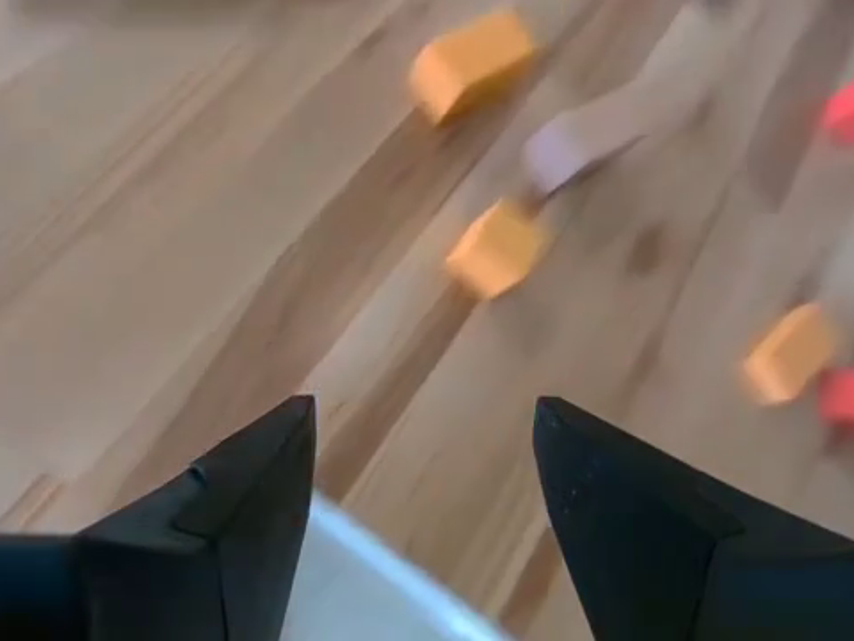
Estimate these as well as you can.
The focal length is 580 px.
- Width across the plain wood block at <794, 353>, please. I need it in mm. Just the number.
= 34
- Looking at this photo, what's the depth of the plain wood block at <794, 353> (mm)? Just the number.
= 330
